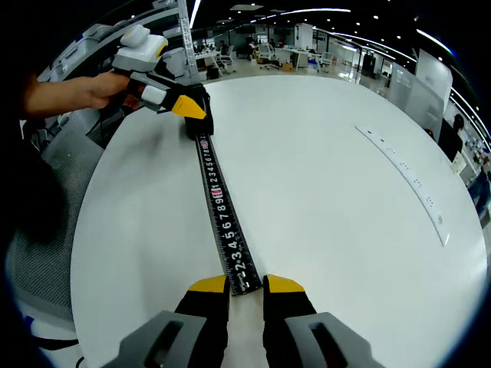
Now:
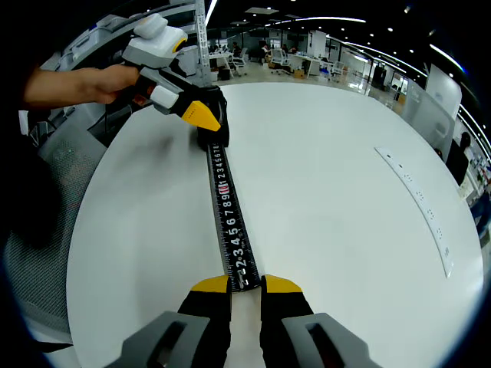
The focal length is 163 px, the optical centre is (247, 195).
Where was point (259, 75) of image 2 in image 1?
[248, 71]
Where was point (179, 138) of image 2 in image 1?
[170, 133]
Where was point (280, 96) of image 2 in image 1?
[264, 89]
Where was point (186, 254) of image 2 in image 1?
[180, 232]
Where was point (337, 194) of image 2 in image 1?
[318, 171]
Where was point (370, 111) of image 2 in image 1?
[355, 97]
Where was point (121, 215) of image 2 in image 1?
[120, 206]
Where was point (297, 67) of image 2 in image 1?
[285, 61]
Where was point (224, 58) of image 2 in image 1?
[212, 57]
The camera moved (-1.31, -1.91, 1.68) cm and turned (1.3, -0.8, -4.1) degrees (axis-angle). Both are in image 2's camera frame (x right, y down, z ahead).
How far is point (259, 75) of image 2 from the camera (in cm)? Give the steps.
In image 1: (248, 71)
Lens distortion: too large to triangulate
Depth by eye ≈ 330.7 cm
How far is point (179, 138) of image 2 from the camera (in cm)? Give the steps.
In image 1: (170, 133)
Lens distortion: too large to triangulate
Depth by eye ≈ 25.8 cm
